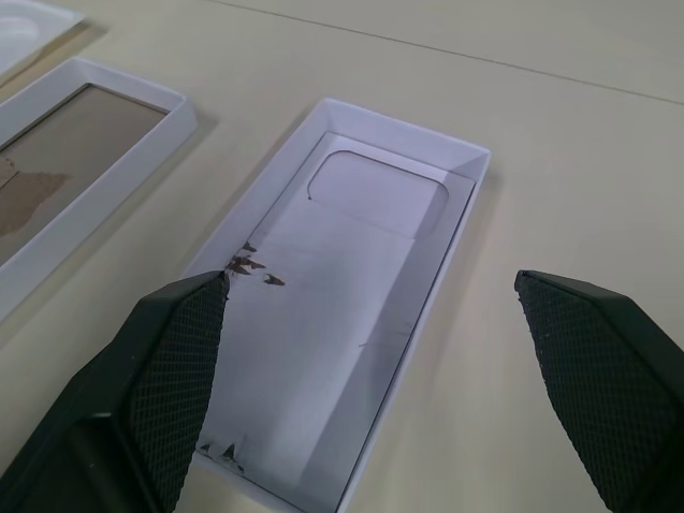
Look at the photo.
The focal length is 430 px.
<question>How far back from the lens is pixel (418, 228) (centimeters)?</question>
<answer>21.3 cm</answer>
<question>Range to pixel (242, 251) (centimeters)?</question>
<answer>20.6 cm</answer>
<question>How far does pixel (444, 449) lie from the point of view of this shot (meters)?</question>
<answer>0.149 m</answer>
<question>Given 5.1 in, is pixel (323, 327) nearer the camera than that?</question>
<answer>No</answer>
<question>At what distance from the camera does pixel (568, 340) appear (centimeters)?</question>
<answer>8.2 cm</answer>
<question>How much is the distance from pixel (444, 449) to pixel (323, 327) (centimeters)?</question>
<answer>6.6 cm</answer>
